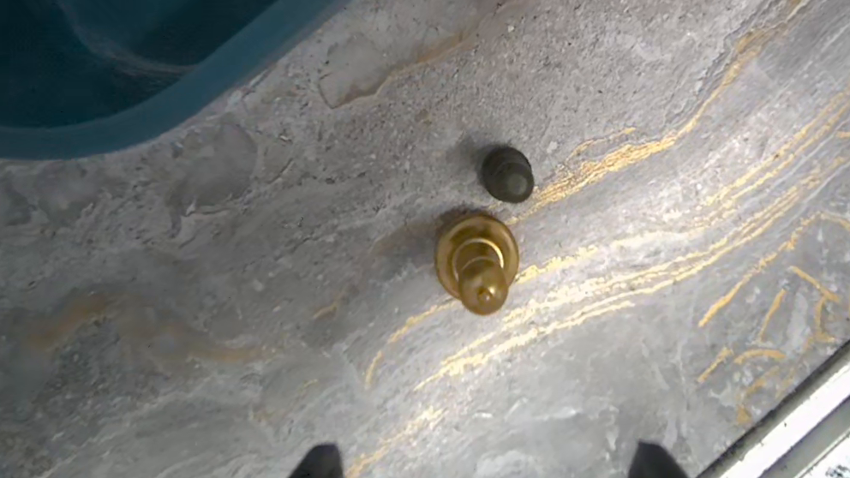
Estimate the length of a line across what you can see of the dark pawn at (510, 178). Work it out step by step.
True span ≈ 1.8 cm
Edge pixels: (486, 154), (530, 197)
Apparent span = √((530 − 486)² + (197 − 154)²) = 62 px
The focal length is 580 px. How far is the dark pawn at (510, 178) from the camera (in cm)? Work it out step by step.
Depth = focal length × true span ÷ apparent span = 580 × 1.8 ÷ 62 = 16.8 cm
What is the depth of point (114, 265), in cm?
17.0
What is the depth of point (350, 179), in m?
0.17
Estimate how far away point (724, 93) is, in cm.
18.0
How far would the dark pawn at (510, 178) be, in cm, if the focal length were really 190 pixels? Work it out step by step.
Depth = focal length × true span ÷ apparent span = 190 × 1.8 ÷ 62 = 5.5 cm
